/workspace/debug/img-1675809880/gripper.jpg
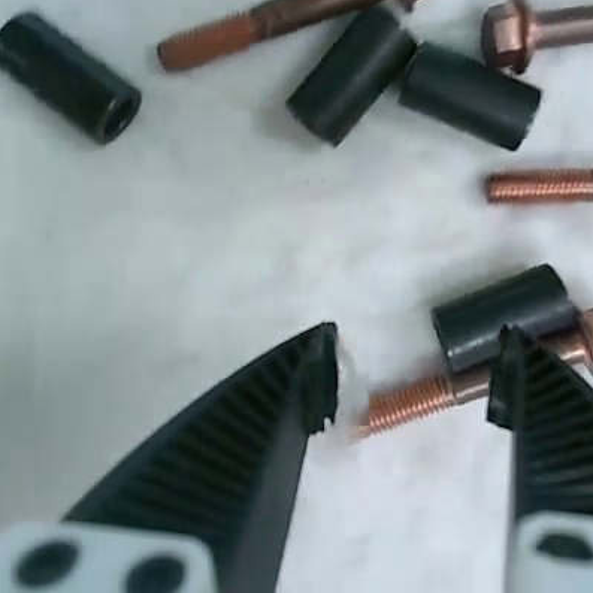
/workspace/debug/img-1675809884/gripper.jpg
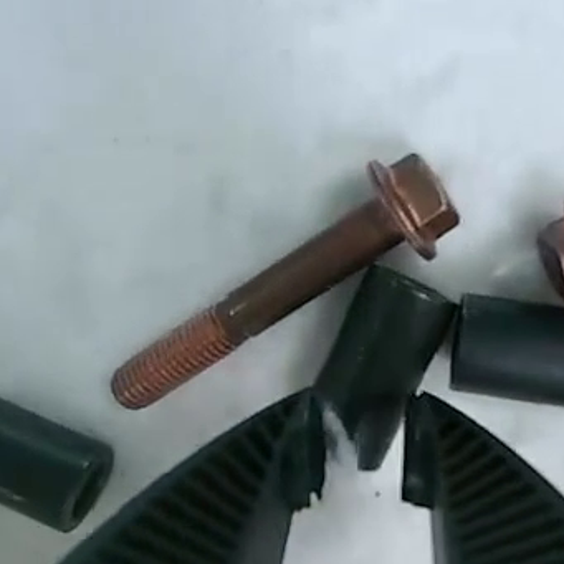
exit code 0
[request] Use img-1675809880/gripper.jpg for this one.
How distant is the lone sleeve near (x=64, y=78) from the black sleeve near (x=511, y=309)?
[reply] 0.123 meters
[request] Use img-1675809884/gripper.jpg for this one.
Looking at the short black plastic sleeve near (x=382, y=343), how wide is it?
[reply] 0.016 meters
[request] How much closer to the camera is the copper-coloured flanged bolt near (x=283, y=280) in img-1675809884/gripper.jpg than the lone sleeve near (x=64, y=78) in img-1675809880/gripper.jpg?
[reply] 0.034 meters
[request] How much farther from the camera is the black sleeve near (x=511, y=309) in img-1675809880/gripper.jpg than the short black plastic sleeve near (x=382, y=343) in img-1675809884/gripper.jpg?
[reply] 0.042 meters
